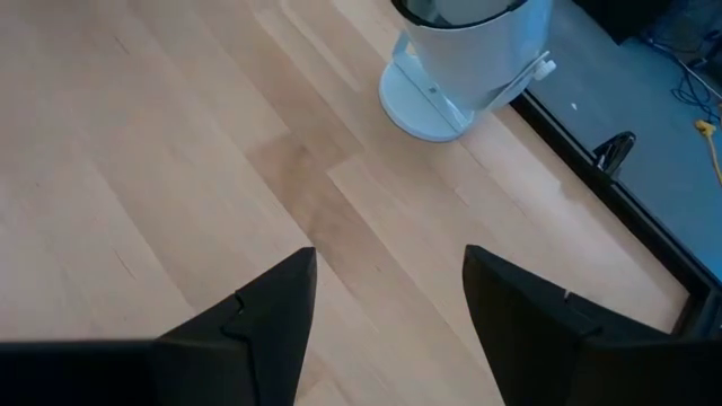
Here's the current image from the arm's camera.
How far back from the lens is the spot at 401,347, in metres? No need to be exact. Looks like 0.27 m.
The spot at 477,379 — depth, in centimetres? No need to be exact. It's 27 cm away.
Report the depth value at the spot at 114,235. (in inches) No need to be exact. 10 in from the camera.
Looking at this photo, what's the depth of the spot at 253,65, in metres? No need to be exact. I'd say 0.34 m.
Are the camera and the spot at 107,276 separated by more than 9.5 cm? Yes.
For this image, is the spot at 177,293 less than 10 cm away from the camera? No.
